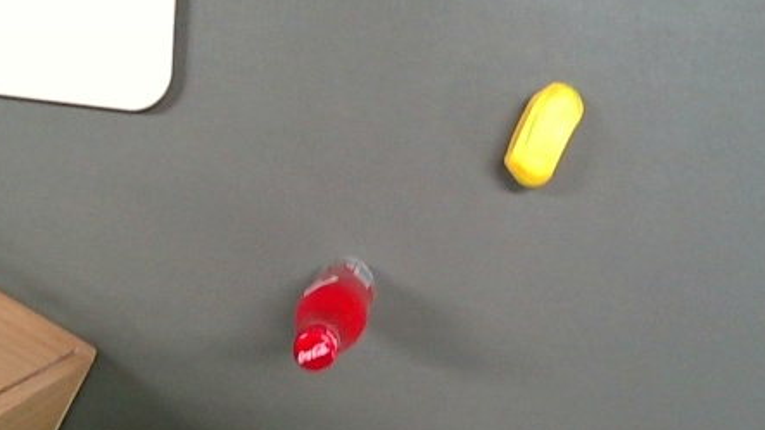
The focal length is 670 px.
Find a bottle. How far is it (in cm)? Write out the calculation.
Pixel: (334, 308)
Endpoints: (297, 306), (364, 322)
Apparent size = √((364 − 297)² + (322 − 306)²) = 69 px
True size ≈ 4.9 cm
Distance = focal length × true size / apparent size = 670 × 4.9 / 69 = 47.6 cm
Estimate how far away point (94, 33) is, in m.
0.545
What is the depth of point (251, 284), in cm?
58.8
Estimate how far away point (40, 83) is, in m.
0.557
